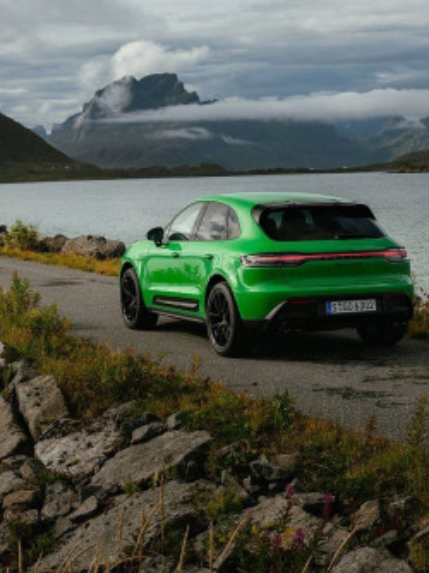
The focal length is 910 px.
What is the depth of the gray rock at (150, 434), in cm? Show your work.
Edges: (129, 442), (165, 424)
Real span ~ 32.6 cm
Span in pixels = sqrt((165 - 129)**2 + (442 - 424)**2) = 40 px
Depth = focal length * real span / span in pixels = 910 * 32.6 / 40 = 741.6 cm
